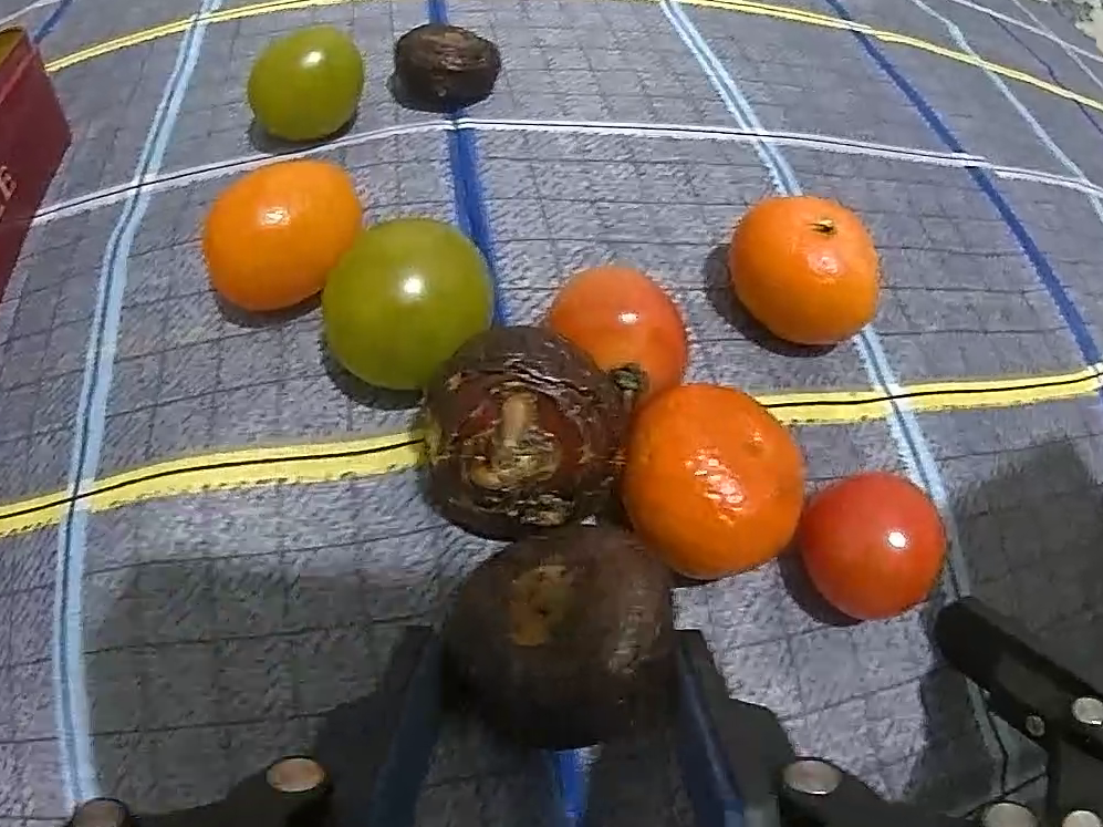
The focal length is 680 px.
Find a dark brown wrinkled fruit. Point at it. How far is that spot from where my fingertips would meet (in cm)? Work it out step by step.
Where the fingertips would meet: pixel (548, 644), depth: about 13.1 cm
Dark brown wrinkled fruit: pixel (557, 636), depth: about 10.6 cm
Forward = object depth - fingertip depth = 10.6 - 13.1 = -2.5 cm
Right of the fingertips: about 0.1 cm
Down from the fingertips: about -0.8 cm
Distance = sqrt(forward^2 + right^2 + down^2) = sqrt((-2.5)^2 + 0.1^2 + (-0.8)^2) = 2.6 cm
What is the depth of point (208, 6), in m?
0.23
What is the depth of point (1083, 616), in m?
0.14
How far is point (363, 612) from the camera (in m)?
0.13
